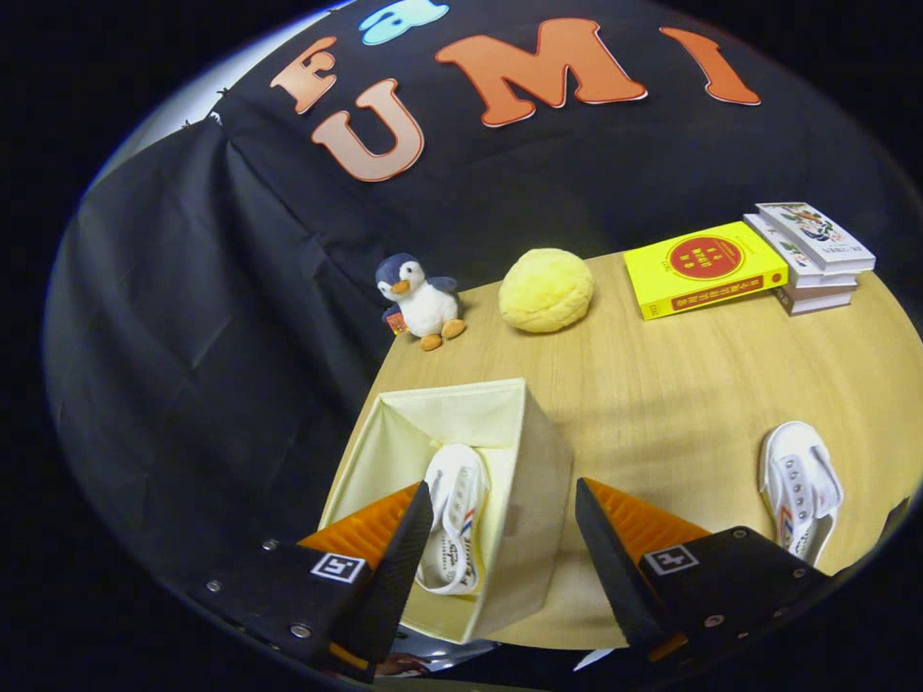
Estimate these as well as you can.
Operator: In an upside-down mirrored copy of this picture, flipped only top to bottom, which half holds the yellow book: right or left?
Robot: right
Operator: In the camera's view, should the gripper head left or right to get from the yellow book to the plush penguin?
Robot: left
